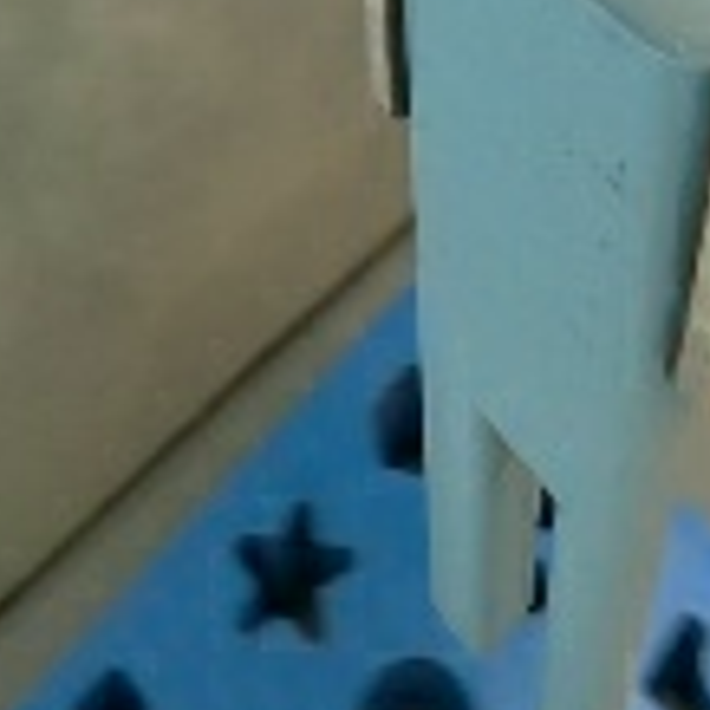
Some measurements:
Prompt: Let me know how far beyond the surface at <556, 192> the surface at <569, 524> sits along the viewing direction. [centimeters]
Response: 3.7 centimetres

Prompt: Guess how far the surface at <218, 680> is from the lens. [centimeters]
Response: 37.2 centimetres

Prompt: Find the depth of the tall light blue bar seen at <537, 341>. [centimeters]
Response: 16.1 centimetres

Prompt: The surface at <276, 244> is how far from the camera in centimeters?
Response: 48.6 centimetres

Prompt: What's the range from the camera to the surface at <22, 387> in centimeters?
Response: 43.3 centimetres

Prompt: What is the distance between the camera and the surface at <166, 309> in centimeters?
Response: 46.1 centimetres

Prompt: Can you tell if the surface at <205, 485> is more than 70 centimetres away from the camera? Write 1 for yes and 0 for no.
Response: 0

